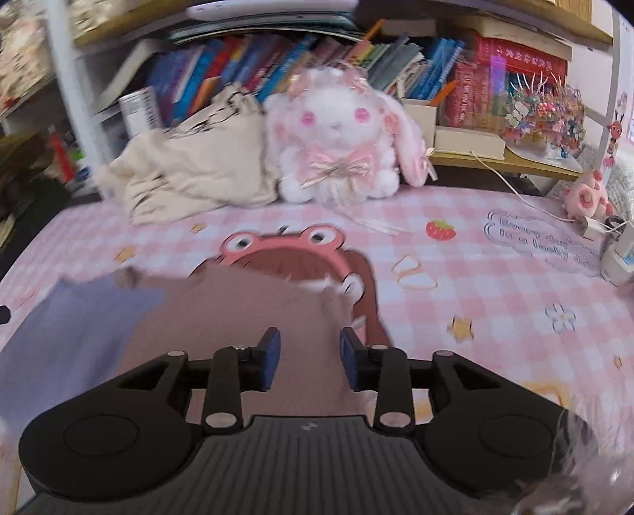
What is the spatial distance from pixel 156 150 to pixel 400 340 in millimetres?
410

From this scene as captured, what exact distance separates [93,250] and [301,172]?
332 millimetres

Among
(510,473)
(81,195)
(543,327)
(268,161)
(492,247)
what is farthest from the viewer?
(81,195)

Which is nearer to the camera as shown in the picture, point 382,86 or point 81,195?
point 382,86

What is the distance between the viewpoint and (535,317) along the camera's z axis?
0.727ft

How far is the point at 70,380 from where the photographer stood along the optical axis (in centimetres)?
20.3

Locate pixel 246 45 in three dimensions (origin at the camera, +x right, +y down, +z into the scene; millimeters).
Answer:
(-95, -343, 365)

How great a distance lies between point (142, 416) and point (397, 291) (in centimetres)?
24.7

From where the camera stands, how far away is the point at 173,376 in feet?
0.237

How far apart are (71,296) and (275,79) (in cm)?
42.2

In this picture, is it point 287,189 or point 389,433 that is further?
point 287,189

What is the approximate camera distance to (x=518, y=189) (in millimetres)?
391

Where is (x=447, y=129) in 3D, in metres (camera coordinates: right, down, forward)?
(0.220, -0.210, 0.390)

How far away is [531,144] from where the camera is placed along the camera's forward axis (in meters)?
0.376

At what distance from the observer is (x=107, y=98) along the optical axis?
0.377 metres

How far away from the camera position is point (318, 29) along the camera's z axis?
309 mm

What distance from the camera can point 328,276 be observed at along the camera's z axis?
28.9 cm
